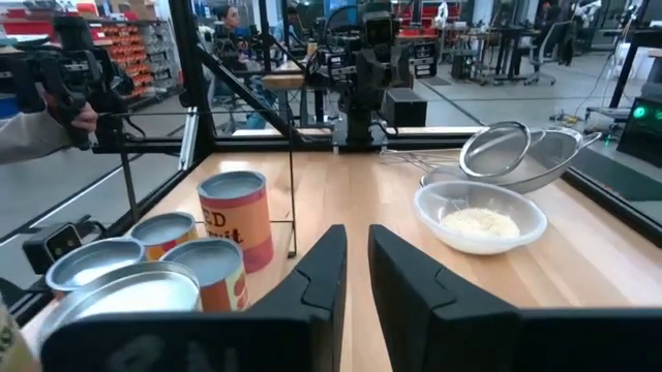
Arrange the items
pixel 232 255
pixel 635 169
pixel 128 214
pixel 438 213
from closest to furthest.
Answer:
1. pixel 232 255
2. pixel 438 213
3. pixel 128 214
4. pixel 635 169

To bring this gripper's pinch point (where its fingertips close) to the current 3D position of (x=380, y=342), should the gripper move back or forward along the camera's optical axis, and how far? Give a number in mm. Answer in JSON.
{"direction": "forward", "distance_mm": 192}

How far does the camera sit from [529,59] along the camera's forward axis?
4.924m

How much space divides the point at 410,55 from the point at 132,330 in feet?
1.956

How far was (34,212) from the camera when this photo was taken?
226.3 centimetres

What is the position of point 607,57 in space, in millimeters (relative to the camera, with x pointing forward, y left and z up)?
(4850, -4074, 1877)

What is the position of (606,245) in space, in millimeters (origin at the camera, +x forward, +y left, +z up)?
(421, -352, -77)

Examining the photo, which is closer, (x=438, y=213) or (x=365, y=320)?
(x=365, y=320)

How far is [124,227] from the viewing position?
49.6 cm

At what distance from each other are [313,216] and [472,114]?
3765mm

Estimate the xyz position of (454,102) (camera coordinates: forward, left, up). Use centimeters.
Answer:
(426.4, -159.5, 105.6)

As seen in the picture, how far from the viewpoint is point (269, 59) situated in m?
2.325

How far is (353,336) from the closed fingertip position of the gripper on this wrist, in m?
0.233

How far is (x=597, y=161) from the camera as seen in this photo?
112.03 inches

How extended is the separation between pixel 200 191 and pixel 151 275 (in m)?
0.123

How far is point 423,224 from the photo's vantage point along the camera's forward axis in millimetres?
481

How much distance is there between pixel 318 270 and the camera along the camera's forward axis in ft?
0.235

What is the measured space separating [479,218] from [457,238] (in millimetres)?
94

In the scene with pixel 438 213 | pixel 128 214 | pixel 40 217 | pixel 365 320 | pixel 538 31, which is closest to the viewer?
pixel 365 320

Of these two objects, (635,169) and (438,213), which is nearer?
(438,213)

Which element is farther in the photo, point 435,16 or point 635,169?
point 435,16

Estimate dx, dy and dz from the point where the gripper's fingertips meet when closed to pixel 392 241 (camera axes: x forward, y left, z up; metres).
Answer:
(-0.019, -0.006, 0.003)

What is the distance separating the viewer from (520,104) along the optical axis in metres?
4.117

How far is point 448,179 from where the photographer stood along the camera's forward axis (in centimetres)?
55.4

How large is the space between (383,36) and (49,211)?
2.620 meters

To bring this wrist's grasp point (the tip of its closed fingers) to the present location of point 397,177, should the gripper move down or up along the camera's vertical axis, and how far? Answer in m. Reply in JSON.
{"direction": "up", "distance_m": 0.034}

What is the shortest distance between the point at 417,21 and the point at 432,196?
518.6cm
